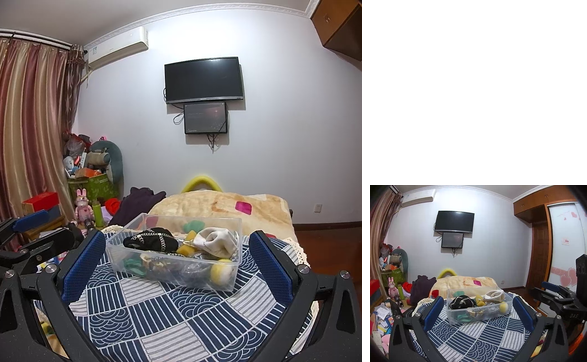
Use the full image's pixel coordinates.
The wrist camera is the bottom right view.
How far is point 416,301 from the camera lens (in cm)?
55.2

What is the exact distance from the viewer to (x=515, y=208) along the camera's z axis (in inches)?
62.39

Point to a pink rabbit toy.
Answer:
(392, 288)

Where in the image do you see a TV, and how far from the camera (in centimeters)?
[455, 221], 130.6 centimeters

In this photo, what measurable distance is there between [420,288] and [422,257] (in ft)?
3.30

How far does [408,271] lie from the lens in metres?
1.29

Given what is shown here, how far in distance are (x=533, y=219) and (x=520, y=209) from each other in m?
0.50

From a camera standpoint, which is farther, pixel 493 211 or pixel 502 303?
pixel 493 211

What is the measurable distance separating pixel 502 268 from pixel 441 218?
5.684 ft

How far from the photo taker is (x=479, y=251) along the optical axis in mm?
1669

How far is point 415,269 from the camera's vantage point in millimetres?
1339

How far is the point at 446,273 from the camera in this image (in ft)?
5.09

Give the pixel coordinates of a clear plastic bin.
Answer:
(478, 315)

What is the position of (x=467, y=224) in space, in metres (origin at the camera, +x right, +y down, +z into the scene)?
(-0.219, -0.913, 1.395)

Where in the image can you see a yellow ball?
[503, 306]

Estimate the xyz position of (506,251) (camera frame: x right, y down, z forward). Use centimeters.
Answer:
(66.1, -51.8, 185.6)

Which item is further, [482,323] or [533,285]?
[533,285]

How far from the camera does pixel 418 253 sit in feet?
4.25

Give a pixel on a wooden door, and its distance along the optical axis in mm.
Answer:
(539, 255), 1751 mm

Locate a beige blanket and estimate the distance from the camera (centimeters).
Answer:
[465,284], 81.6 centimeters

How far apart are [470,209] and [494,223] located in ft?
2.05

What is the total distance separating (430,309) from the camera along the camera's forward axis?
7.3 centimetres
